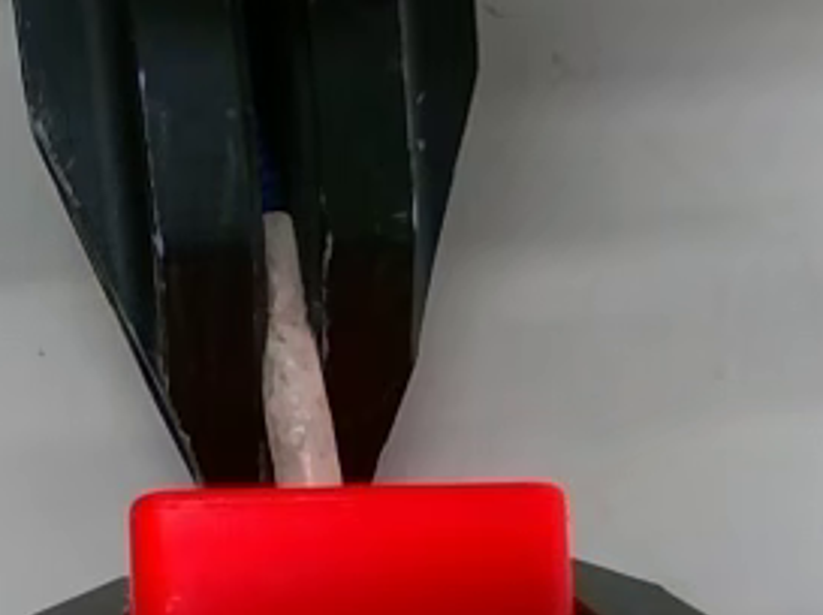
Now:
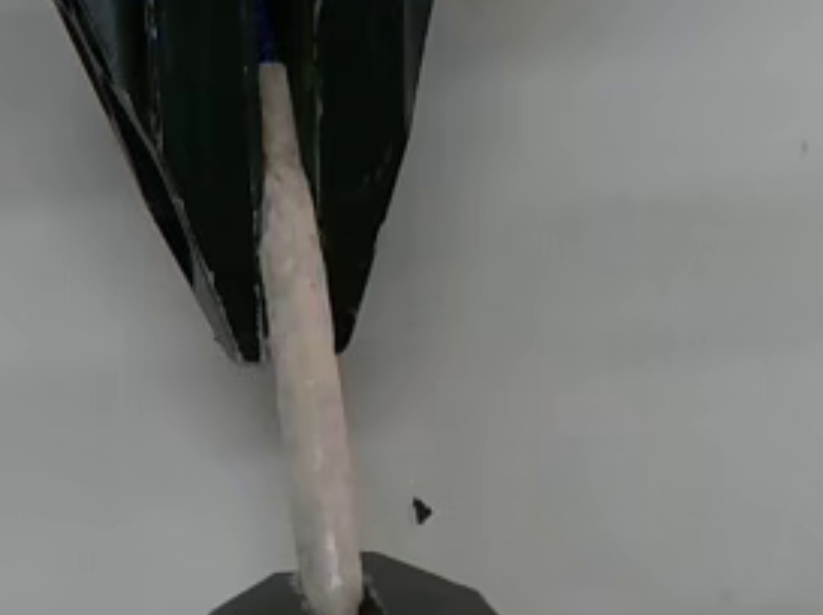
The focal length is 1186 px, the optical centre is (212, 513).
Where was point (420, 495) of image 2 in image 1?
out of view
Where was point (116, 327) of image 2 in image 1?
[102, 412]
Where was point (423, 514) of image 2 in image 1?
out of view
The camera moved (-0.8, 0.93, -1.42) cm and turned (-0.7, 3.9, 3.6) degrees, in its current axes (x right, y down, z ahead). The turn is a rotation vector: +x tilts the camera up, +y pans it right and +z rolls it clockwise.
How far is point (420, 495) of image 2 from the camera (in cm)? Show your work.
In image 1: out of view, so can't triangulate
Estimated depth ≈ 11.4 cm
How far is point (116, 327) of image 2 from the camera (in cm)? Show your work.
In image 1: (102, 412)
Lens distortion: small
Without the rotation = (102, 412) rotated by (0.7, -3.9, -3.6) degrees = (13, 406)
Disparity in x = 13 - 116 = -103 px
Pixels from centre = 13 - 212 = -199 px
Depth = (focal length · move right - pixels from centre · move ahead) / disparity = (1186 · (-0.8) - (-199) · (-1.42)) / (-103) = (-948.8 - 282.58) / (-103) = -1231.38 / (-103) = 12.0 cm
